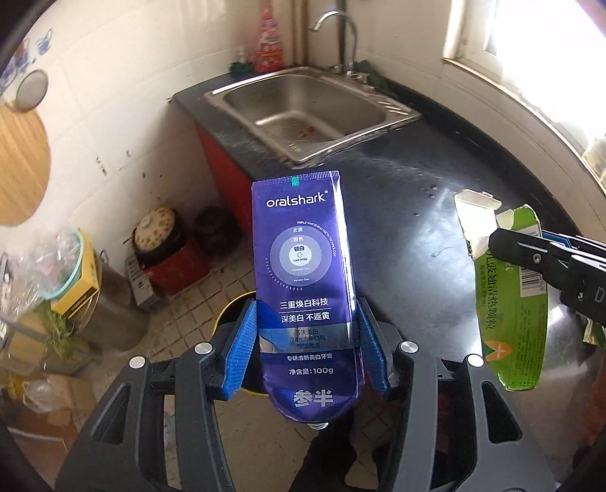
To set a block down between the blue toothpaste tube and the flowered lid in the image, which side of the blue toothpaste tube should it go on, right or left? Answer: Left
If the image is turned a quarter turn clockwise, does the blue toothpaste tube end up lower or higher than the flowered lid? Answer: Lower
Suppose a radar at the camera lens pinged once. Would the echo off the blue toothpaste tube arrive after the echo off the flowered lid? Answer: No
